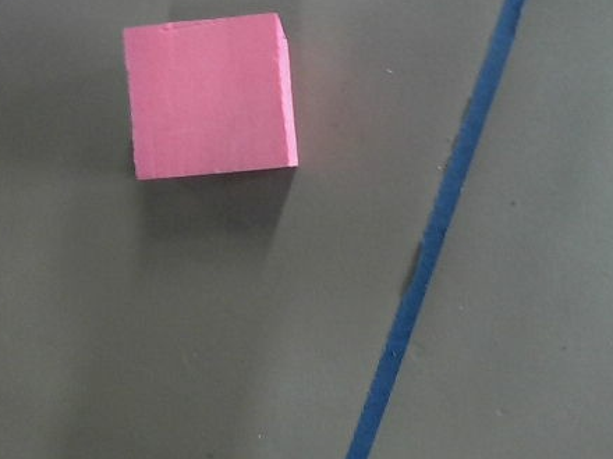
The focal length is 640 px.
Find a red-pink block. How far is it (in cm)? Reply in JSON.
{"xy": [212, 111], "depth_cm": 25.3}
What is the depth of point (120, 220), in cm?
31.7
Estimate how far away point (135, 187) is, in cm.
31.6
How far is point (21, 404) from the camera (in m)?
0.32
